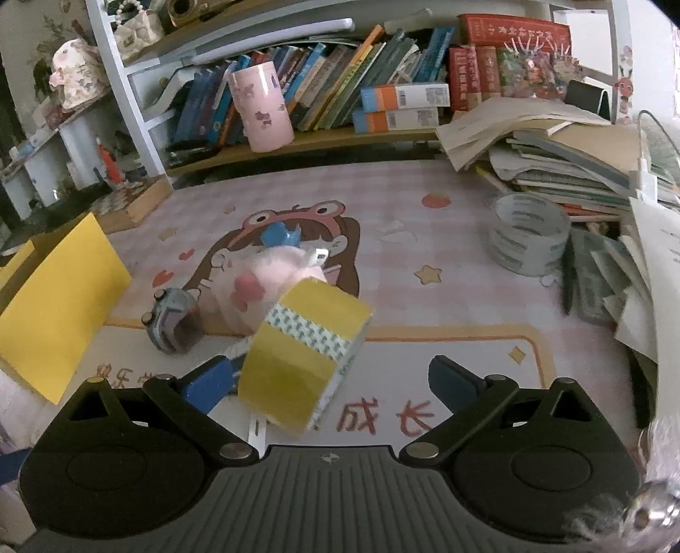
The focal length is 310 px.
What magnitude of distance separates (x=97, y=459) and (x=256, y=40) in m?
0.619

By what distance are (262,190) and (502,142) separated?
0.371 m

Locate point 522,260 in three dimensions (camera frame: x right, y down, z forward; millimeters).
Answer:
(174, -20, 245)

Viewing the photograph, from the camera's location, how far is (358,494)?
0.146 feet

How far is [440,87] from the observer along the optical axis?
16.35 inches

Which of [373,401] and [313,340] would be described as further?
[373,401]

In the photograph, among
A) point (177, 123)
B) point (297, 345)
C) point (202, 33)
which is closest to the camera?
point (297, 345)

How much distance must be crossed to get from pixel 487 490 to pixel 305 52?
2.030ft

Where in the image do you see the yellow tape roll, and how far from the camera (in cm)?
(304, 351), 14.5 cm

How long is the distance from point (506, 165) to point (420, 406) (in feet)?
0.912

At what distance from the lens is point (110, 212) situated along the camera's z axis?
20.37 inches

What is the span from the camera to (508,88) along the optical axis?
38.6 cm

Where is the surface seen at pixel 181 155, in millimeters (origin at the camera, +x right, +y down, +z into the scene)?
(-330, -287, 625)

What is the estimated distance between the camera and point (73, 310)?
0.934 feet

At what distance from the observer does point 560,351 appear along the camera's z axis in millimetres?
190

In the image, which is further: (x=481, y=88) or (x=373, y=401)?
(x=481, y=88)

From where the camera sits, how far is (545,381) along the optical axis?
7.03 inches

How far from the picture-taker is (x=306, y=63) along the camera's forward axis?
0.475m
